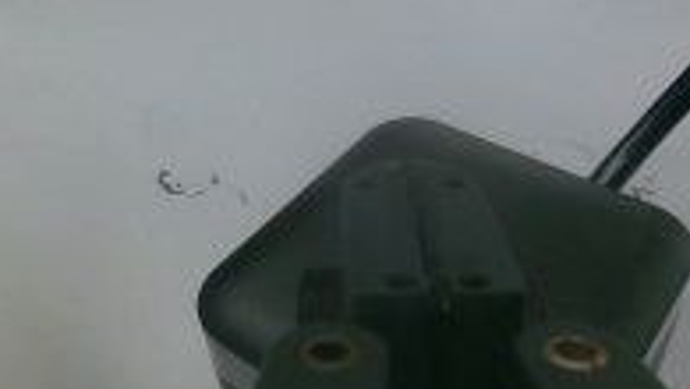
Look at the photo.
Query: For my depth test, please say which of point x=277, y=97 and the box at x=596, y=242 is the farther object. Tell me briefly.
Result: Farther: point x=277, y=97
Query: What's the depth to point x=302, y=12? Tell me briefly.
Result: 28.5 cm from the camera.
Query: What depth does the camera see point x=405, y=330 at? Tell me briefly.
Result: Estimated at 7.7 cm.
